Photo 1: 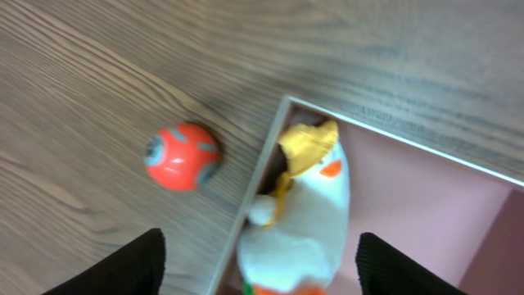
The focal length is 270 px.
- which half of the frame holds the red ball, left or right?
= left
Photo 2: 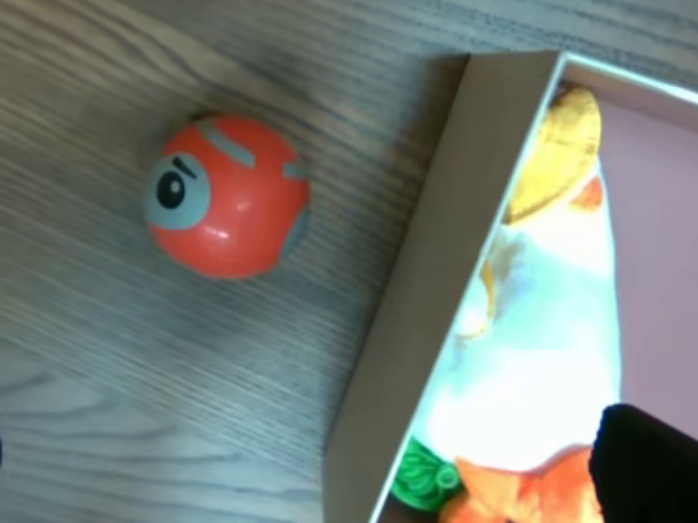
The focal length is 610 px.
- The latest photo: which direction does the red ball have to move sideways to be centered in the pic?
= right
